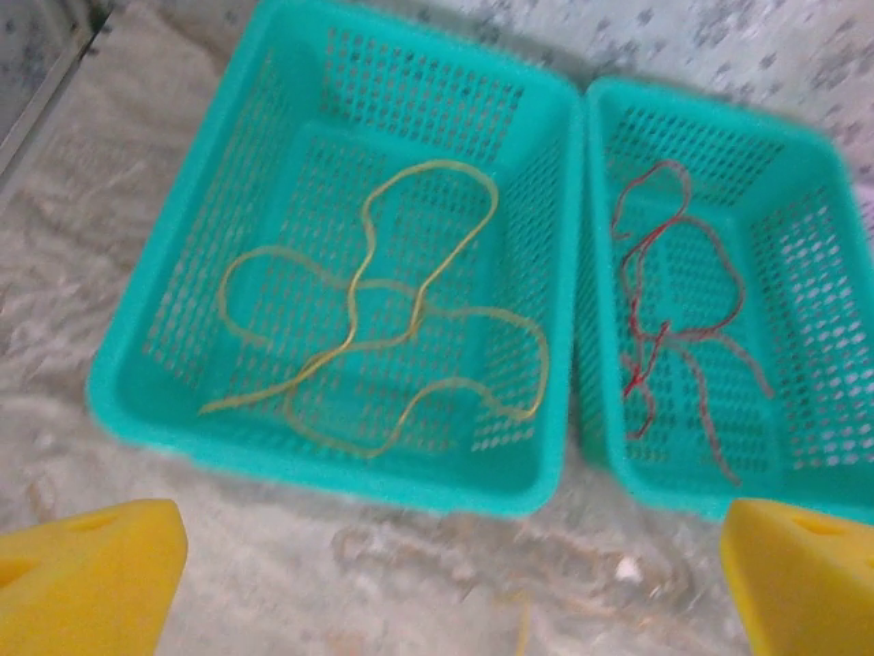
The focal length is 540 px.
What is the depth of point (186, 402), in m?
0.351
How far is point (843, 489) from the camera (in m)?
0.414
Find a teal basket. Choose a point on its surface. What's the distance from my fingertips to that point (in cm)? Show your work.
Where the fingertips would meet: pixel (451, 530), depth ≈ 9.3 cm
Teal basket: pixel (337, 96), depth ≈ 47.0 cm
Forward = object depth - fingertip depth = 47.0 - 9.3 = 37.7 cm
Right of the fingertips ≈ -9.4 cm
Down from the fingertips ≈ -24.0 cm
Straight-line distance = sqrt(forward^2 + right^2 + down^2) = sqrt(37.7^2 + (-9.4)^2 + (-24.0)^2) = 45.7 cm
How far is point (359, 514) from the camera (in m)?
0.379
